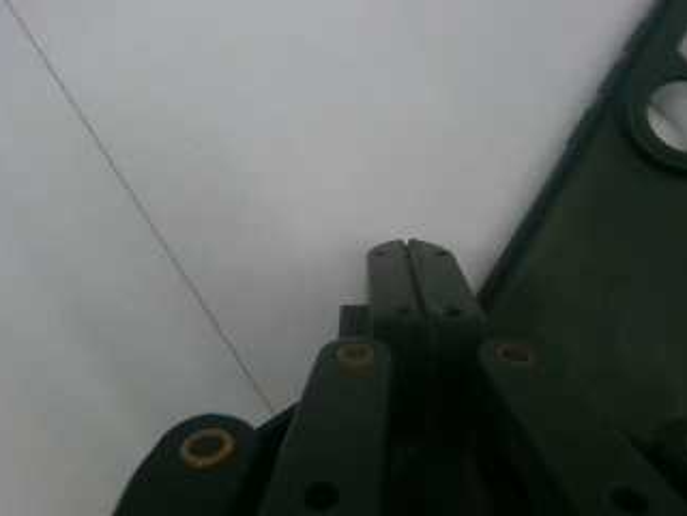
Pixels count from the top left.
depth at pixel (344, 261): 11.3 centimeters
pixel (69, 459) range from camera: 11.2 centimeters
pixel (61, 198) depth: 12.5 centimeters
pixel (44, 433) observed depth: 11.4 centimeters
pixel (189, 104) z distance from camera: 12.6 centimeters
lens-to-pixel (582, 155) distance: 10.2 centimeters
pixel (649, 342) depth from viewpoint: 8.8 centimeters
pixel (61, 198) ↔ pixel (649, 342) distance: 14.2 centimeters
